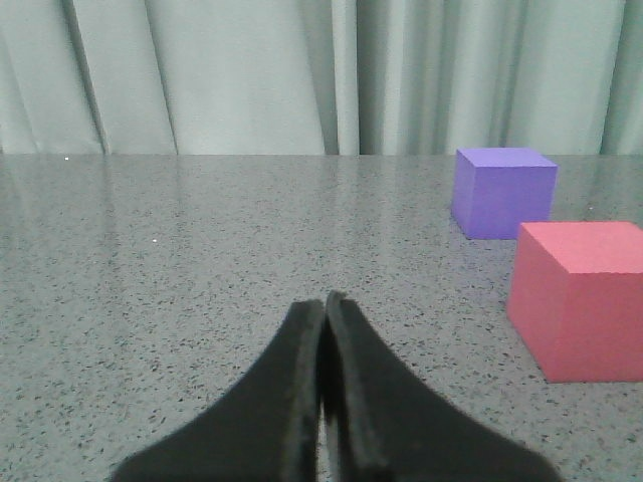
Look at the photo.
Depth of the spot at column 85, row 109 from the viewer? The spot at column 85, row 109 is at a depth of 635 mm.
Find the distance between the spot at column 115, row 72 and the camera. The spot at column 115, row 72 has a depth from the camera of 609 mm.
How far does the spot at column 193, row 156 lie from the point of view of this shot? The spot at column 193, row 156 appears at a camera distance of 641 mm.
